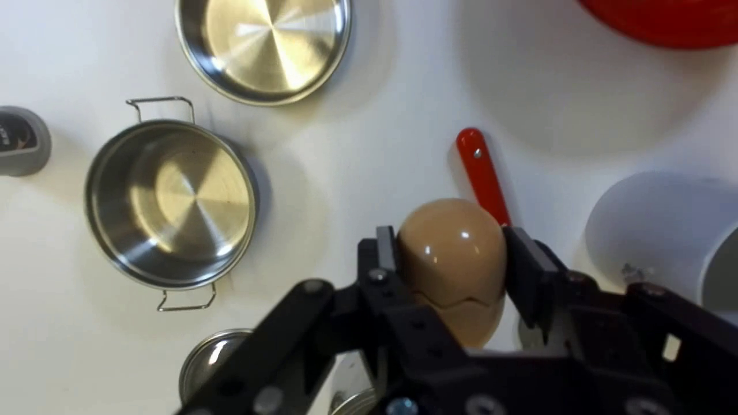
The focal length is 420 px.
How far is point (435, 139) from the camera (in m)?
0.279
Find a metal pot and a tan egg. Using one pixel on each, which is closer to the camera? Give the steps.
Metal pot: at (170, 189), depth ~ 28.8 cm
Tan egg: at (452, 245), depth ~ 14.8 cm
Comparison: 14.8 < 28.8
Closer: tan egg
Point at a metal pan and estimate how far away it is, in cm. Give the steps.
Position in the image: (262, 46)
Edge pixels: (185, 53), (343, 53)
Size in pixels = 343 - 185 = 158 px
True size ~ 9.4 cm
Distance from the camera = focal length * true size / size in pixels = 420 * 9.4 / 158 = 25.0 cm
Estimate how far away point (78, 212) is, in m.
0.297
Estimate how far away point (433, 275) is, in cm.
14.9
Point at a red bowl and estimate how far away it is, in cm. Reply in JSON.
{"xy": [672, 23], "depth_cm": 23.0}
